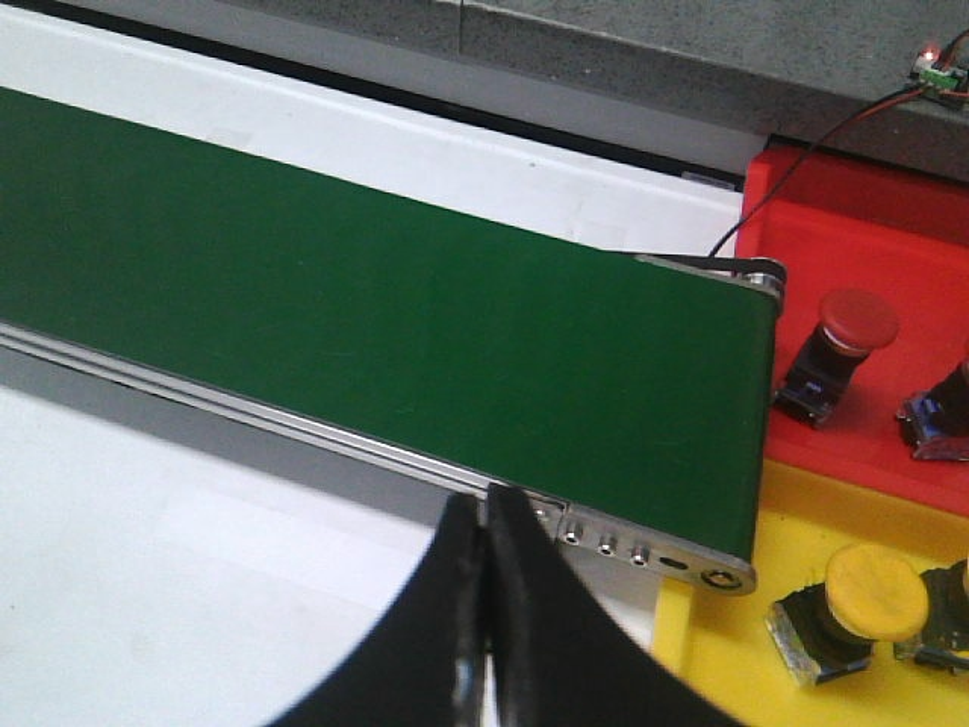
fingertips to the red button near x=836, y=347 along approach axis: 25.1 cm
tip-to-yellow button near x=856, y=600 offset: Right: 13.8 cm, down: 11.8 cm, forward: 13.5 cm
forward distance from fingertips along the gripper's pointing direction to the yellow tray near x=848, y=683: 16.6 cm
the yellow tray near x=848, y=683 left-right relation to gripper: Right
the red button near x=836, y=347 lateral position vs fingertips: Right: 17.1 cm
the yellow tray near x=848, y=683 height off gripper centerline, wrist view: Down: 18.9 cm
